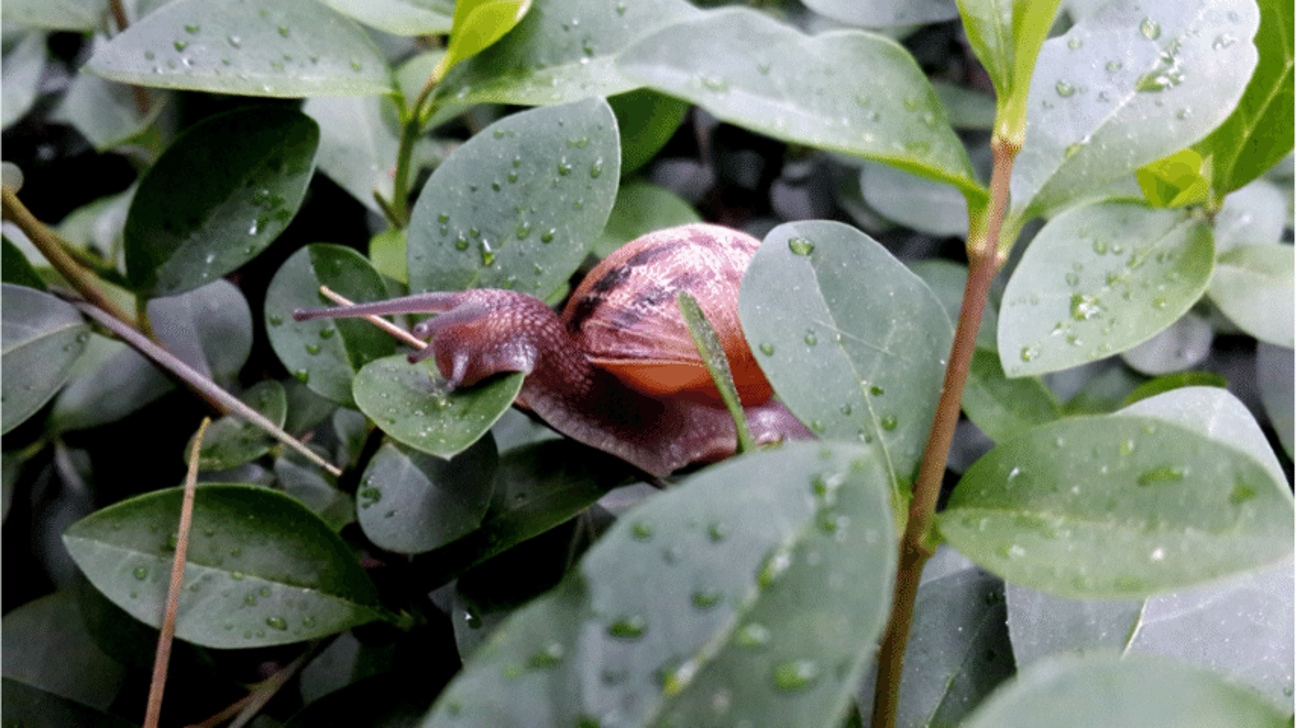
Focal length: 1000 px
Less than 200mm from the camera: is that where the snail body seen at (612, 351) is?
yes
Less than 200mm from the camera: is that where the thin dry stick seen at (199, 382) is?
yes
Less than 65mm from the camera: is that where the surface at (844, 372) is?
no
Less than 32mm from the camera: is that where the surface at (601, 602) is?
no
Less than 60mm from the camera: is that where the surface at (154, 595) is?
no
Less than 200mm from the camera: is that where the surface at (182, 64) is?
yes
